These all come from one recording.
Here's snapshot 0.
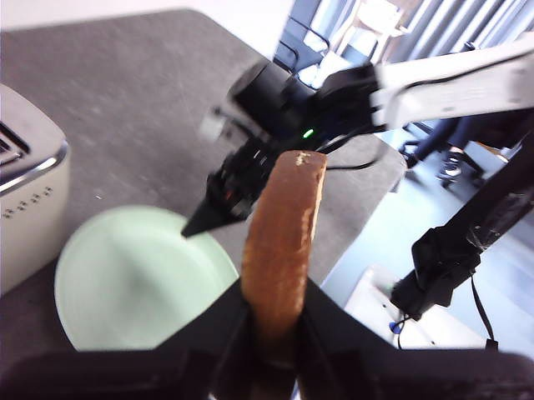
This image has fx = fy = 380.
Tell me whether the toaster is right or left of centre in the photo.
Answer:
left
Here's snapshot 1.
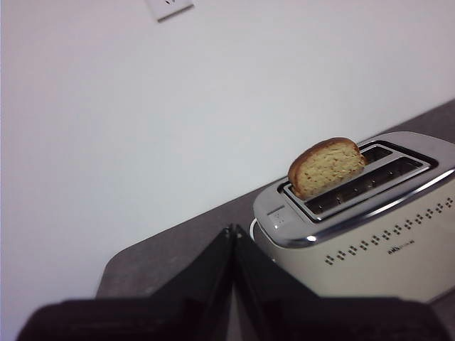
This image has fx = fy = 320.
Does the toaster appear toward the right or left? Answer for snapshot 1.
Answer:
right
